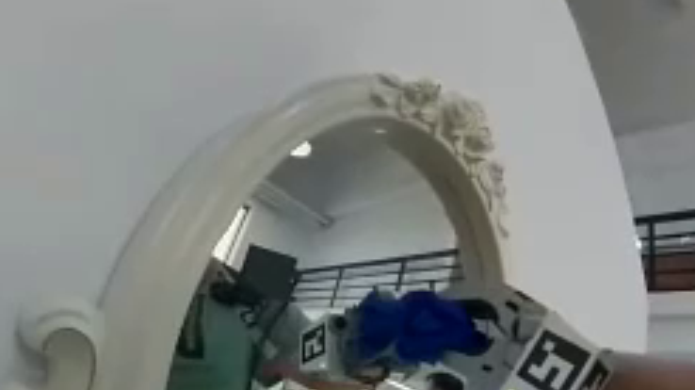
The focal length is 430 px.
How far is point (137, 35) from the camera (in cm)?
32.9
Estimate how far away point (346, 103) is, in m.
0.412
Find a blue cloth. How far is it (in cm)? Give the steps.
Pixel: (411, 329)
Opposite edges: (348, 327), (476, 327)
Span in pixels = 476 − 348 = 128 px
Actual span ≈ 14.0 cm
Distance = focal length × actual span ÷ span in pixels = 430 × 14.0 ÷ 128 = 47.0 cm
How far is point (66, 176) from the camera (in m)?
0.290
